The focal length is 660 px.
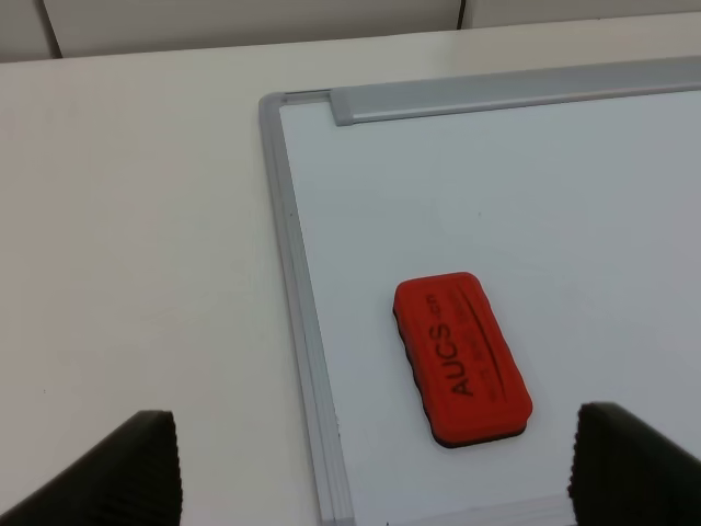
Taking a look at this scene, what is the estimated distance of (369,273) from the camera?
470 millimetres

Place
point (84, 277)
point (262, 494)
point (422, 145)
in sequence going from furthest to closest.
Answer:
1. point (422, 145)
2. point (84, 277)
3. point (262, 494)

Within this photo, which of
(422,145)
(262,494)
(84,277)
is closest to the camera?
(262,494)

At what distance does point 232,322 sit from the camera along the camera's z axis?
1.438 feet

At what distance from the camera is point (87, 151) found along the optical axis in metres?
0.54

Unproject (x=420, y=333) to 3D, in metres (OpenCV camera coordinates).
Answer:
(0.044, 0.046, 0.412)

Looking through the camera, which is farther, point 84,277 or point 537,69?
point 537,69

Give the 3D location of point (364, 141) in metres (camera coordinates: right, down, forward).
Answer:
(0.012, -0.098, 0.555)

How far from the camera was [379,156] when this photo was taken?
0.55 metres

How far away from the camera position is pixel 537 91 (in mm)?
598

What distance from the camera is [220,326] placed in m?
0.44

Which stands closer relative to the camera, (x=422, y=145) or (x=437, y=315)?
(x=437, y=315)

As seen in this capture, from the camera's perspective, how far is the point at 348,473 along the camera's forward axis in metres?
0.37

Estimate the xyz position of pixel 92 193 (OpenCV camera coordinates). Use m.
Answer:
(-0.195, -0.050, 0.509)

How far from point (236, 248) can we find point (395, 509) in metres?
0.21

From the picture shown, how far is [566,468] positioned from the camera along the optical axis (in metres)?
0.38

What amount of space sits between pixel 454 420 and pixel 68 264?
282 mm

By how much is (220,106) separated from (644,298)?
14.62 inches

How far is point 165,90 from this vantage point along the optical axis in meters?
0.59

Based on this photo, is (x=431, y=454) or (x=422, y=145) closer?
(x=431, y=454)

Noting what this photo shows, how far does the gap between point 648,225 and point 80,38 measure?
509 millimetres

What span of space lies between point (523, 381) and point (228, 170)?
11.04 inches

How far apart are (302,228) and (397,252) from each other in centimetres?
7.2
